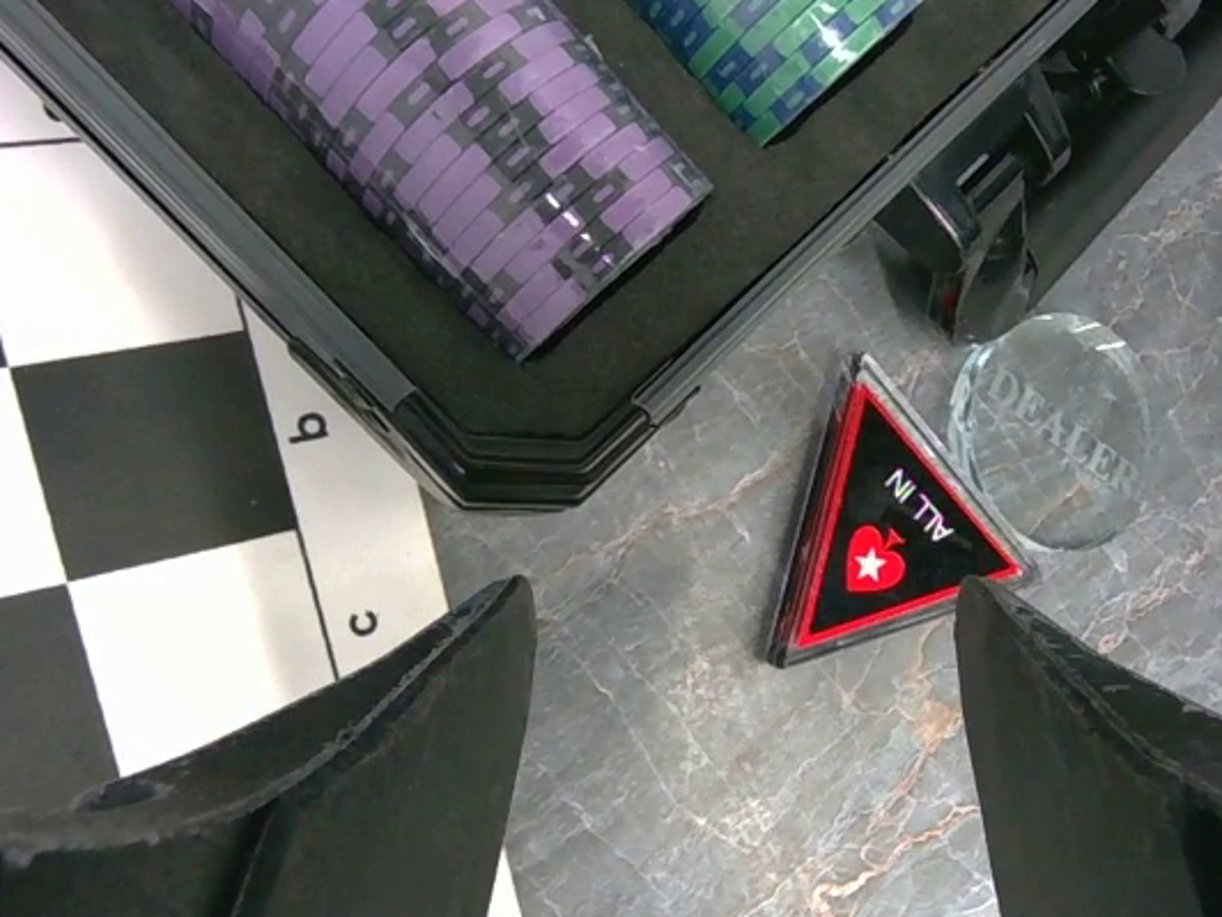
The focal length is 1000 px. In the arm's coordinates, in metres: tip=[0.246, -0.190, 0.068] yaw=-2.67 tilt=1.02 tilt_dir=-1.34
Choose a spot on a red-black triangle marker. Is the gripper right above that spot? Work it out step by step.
Red-black triangle marker: at (901, 534)
Going straight down, the gripper lands at: (643, 599)
Offset right in the picture ~ 0.056 m
Offset up in the picture ~ 0.013 m
Picture right, in the arm's axes = (cos(yaw), sin(yaw)) = (cos(-2.67), sin(-2.67)) = (-0.891, -0.454)
Picture up, in the arm's axes = (-sin(yaw), cos(yaw)) = (0.454, -0.891)
Move = offset right * picture right + offset up * picture up = 0.056 * (-0.891, -0.454) + 0.013 * (0.454, -0.891) = (-0.044, -0.037) m
Target = tip + move = (0.246, -0.190) + (-0.044, -0.037) = (0.202, -0.227) m
Distance to move = sqrt((-0.044)**2 + (-0.037)**2) = 0.057 m
Lined up (within 0.02 m)? 0.057 >= 0.02, so no
